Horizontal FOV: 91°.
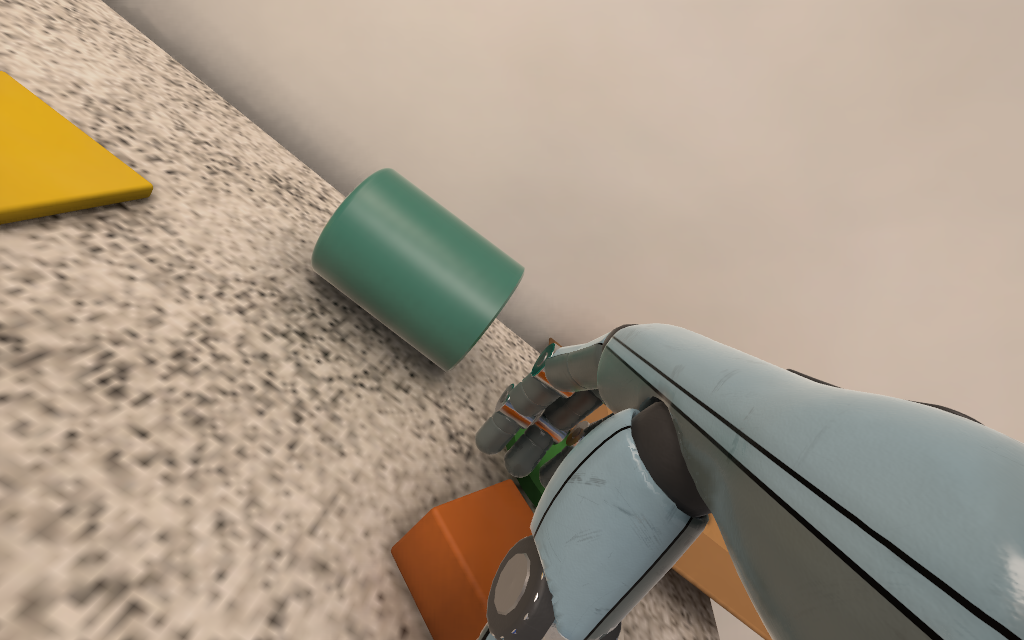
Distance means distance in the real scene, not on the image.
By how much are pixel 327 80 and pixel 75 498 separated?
33.7 cm

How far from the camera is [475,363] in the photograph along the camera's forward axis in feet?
1.07

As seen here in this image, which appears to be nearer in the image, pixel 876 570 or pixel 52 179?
pixel 876 570

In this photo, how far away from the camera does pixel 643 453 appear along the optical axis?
0.10 metres

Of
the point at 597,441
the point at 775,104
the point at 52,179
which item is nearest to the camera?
the point at 597,441

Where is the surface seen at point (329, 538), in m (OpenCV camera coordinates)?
(-0.064, 0.076, 0.175)

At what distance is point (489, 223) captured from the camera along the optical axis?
15.89 inches

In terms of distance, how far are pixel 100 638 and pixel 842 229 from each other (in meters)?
0.44

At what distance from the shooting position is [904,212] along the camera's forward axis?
356mm

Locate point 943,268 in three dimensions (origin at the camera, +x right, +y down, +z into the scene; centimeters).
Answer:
(31.6, -3.8, 36.6)

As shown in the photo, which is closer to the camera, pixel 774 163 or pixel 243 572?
pixel 243 572

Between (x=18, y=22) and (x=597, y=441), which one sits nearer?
(x=597, y=441)

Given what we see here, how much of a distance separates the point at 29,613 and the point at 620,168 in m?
0.37

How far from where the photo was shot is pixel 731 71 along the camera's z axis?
340 mm

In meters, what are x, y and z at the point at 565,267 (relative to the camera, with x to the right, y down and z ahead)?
(0.044, -0.043, 0.408)

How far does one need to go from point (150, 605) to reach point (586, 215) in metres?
0.34

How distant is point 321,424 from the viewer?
20.9 centimetres

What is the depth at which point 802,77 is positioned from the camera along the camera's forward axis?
1.099 feet

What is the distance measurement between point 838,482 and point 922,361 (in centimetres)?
43.8

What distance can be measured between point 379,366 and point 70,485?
13.6 centimetres

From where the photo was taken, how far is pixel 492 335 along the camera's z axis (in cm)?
37.3

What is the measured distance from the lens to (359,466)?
206mm

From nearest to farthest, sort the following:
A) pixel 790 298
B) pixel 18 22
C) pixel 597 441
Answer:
pixel 597 441
pixel 18 22
pixel 790 298
